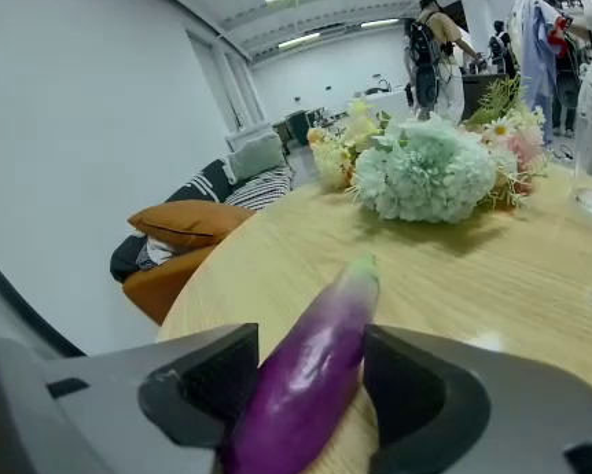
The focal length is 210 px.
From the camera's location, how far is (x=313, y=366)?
8.7cm

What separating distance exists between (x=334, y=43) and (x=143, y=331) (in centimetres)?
672.7

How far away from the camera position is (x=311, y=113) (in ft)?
10.08

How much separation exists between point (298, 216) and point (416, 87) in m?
2.45

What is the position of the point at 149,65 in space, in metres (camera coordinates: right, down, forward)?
(-1.195, -1.340, 1.159)

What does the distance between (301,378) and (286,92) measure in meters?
6.38

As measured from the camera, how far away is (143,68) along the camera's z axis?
3.599 feet

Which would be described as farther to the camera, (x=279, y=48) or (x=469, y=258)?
(x=279, y=48)

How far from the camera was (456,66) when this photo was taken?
4.241 feet

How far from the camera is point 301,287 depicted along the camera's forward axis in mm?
175

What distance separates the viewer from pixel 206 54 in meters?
2.71

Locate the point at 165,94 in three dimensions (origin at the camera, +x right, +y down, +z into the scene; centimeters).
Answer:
(-109.5, -115.8, 134.9)

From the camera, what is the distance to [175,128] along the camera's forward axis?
1431mm

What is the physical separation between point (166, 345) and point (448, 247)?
0.638 feet

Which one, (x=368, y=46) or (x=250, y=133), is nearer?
(x=250, y=133)

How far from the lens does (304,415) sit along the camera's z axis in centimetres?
7.6

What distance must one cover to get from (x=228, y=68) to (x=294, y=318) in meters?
4.61

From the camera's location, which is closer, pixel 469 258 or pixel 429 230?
pixel 469 258

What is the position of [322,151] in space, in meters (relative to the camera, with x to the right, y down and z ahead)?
(0.039, -0.128, 0.295)

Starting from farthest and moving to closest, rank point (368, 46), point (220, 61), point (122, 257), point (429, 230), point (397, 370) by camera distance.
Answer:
point (368, 46) > point (220, 61) > point (122, 257) > point (429, 230) > point (397, 370)

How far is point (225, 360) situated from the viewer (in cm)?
6.8

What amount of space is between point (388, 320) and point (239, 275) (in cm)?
15.2

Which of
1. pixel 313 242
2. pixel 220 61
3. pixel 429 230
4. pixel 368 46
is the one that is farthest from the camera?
pixel 368 46
